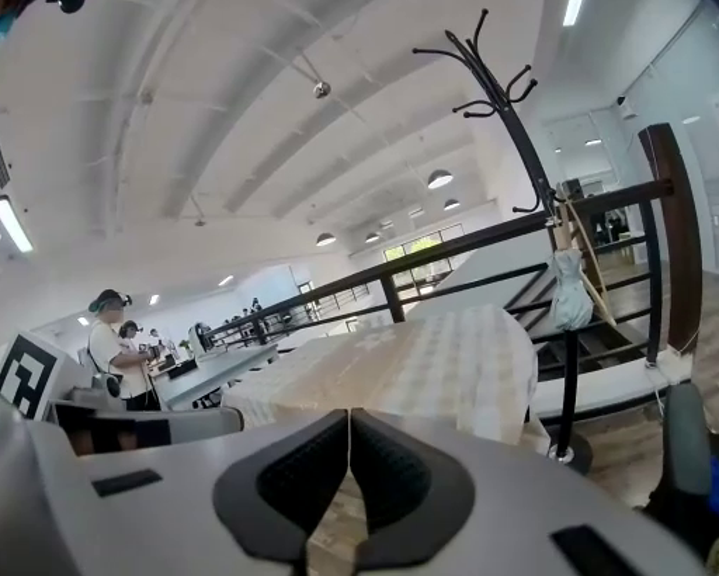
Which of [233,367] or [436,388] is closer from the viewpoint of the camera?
[436,388]

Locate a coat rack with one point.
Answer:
[516,125]

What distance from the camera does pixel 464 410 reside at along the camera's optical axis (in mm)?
282

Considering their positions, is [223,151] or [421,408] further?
[223,151]

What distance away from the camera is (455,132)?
13.182ft

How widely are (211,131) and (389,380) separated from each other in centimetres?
378.1

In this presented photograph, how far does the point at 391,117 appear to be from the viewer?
342.8 centimetres

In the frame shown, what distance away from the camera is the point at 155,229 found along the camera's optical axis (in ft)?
10.37

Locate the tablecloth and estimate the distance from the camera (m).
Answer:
(429, 357), 0.516 m

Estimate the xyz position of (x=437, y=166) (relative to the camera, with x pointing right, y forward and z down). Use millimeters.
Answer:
(1982, 4959, -3103)

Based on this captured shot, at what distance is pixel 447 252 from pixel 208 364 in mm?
1831

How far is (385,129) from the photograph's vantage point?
12.180 ft

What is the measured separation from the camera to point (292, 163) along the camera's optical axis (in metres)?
3.85

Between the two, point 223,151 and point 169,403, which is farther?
point 223,151

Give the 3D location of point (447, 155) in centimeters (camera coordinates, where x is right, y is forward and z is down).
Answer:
(214.6, 465.2, -326.2)

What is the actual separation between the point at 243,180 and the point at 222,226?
1255 millimetres

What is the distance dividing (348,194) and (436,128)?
2.63 meters

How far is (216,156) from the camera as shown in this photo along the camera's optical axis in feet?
9.29

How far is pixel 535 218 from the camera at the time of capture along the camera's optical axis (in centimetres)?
75.1
